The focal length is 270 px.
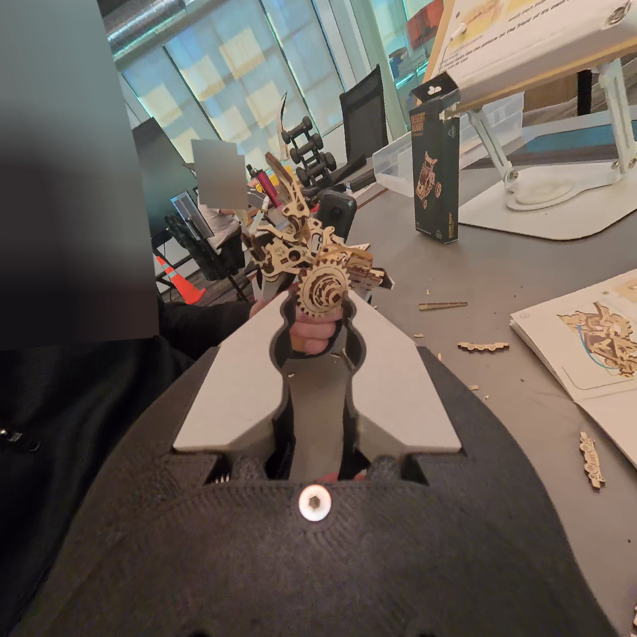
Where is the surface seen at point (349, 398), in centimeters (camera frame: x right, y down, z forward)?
(0.9, 2.3, 7.5)

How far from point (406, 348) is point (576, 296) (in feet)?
0.75

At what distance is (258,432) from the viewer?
6.7 cm

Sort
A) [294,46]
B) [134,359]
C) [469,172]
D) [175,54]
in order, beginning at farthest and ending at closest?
1. [294,46]
2. [175,54]
3. [469,172]
4. [134,359]

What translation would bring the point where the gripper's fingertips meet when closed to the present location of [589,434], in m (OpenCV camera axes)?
(0.171, 0.088, 0.017)

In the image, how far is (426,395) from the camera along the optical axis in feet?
0.25

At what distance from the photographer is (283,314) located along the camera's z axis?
0.11 m

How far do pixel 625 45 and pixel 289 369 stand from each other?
438 mm

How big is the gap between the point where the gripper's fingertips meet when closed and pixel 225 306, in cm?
26.9

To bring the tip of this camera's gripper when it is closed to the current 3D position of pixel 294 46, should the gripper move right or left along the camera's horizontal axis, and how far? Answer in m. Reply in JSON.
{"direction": "left", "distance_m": 0.375}

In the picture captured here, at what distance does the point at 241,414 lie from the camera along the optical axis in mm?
70

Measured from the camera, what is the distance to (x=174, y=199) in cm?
180.0

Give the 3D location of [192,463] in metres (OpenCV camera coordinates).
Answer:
(-0.028, 0.032, 0.059)

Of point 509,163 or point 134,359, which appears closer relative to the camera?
point 134,359

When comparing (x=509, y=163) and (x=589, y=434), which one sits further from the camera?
(x=509, y=163)

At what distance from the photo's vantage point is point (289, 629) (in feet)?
0.12

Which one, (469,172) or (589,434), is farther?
(469,172)

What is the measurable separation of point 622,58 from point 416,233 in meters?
3.80

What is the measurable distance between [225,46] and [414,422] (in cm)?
579.6

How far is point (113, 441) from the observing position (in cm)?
22.0

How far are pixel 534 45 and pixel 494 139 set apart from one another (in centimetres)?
13.7

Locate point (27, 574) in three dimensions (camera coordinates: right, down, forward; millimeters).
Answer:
(-175, 154, 161)

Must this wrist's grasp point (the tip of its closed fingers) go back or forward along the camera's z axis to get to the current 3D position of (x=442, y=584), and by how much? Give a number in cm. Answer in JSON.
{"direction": "back", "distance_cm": 11.2}

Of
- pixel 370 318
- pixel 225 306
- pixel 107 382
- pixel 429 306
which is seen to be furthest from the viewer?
pixel 225 306

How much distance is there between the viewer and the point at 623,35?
211 millimetres

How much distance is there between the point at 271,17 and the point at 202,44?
110.1 cm

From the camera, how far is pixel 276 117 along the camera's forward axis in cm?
449.2
